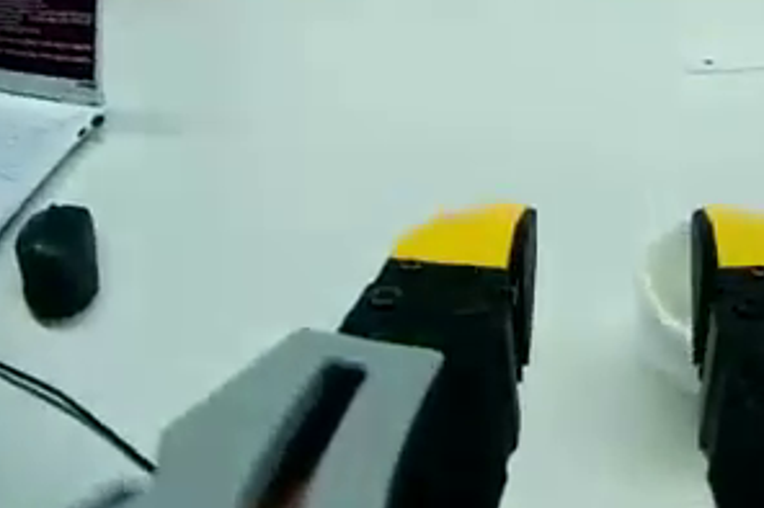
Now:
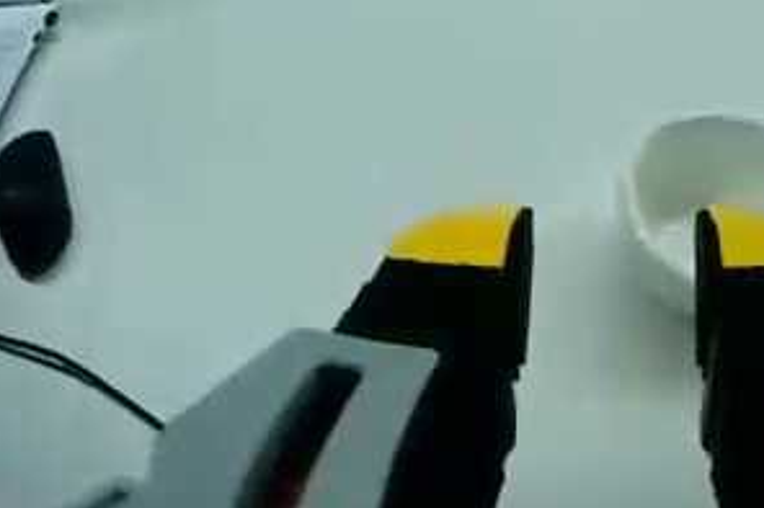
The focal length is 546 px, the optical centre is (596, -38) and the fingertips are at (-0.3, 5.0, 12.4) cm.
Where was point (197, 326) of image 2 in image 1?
[203, 381]
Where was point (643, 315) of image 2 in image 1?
[652, 393]
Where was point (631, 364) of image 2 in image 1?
[641, 440]
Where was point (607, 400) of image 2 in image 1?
[615, 472]
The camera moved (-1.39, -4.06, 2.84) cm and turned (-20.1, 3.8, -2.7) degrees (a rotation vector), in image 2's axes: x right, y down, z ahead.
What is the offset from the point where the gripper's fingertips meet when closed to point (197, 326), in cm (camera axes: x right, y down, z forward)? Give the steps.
In image 1: (203, 381)
Lens distortion: too large to triangulate
Estimated depth ≈ 16.1 cm
Right of the camera ≈ -18.9 cm
Down from the camera ≈ 17.2 cm
From the fingertips = (right, down, depth) - fingertips = (-18.9, 17.2, 16.1) - (-0.3, 5.0, 12.4) = (-18.6, 12.2, 3.7) cm
Would the fingertips close on that exact spot? no
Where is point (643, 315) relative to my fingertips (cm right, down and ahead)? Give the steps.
In image 1: (652, 393)
Lens distortion: too large to triangulate
Estimated depth ≈ 22.1 cm
Right of the camera ≈ 2.3 cm
Down from the camera ≈ 16.9 cm
From the fingertips = (right, down, depth) - fingertips = (2.3, 16.9, 22.1) - (-0.3, 5.0, 12.4) = (2.6, 11.9, 9.7) cm
Would the fingertips close on that exact spot? no
